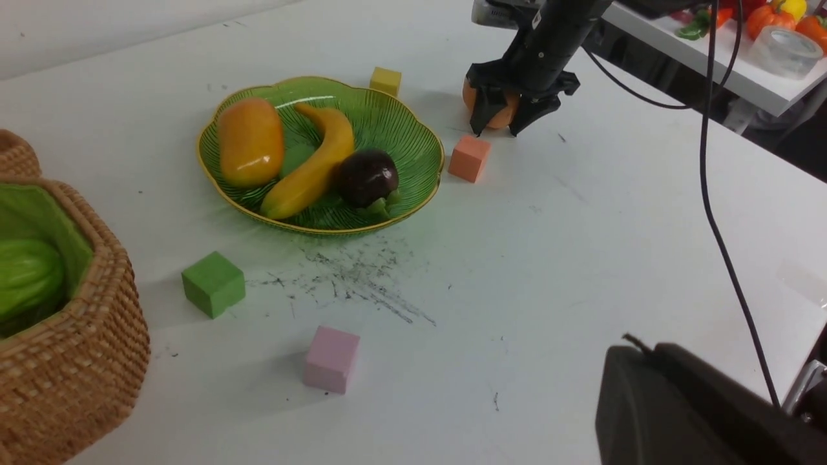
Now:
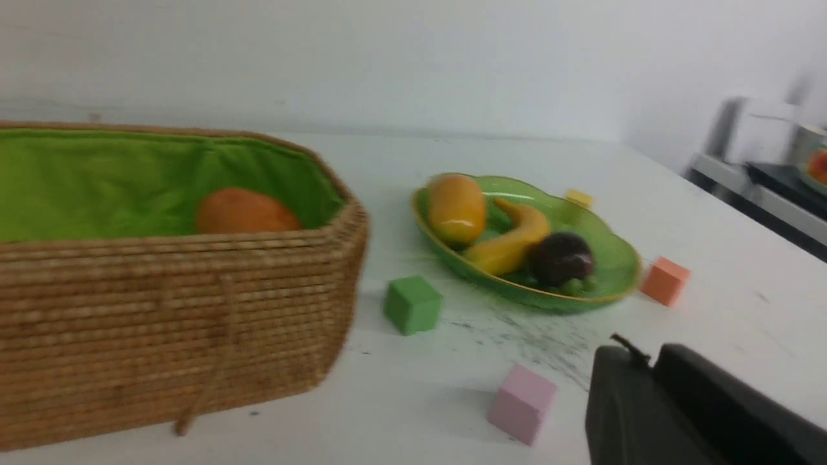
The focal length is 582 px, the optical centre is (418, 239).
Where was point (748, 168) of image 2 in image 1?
out of view
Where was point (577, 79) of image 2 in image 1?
out of view
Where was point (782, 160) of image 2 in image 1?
out of view
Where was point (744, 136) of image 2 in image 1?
out of view
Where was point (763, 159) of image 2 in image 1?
out of view
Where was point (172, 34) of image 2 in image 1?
out of view
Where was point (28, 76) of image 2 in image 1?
out of view
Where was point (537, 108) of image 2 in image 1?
out of view
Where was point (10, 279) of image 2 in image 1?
out of view
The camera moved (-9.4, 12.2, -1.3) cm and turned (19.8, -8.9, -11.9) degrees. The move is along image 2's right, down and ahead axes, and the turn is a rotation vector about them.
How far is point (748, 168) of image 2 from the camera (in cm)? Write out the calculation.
Match in image 1: out of view, so can't triangulate
Depth ≈ 122.2 cm
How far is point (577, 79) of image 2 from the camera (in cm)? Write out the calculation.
Match in image 1: out of view, so can't triangulate
Depth ≈ 102.1 cm
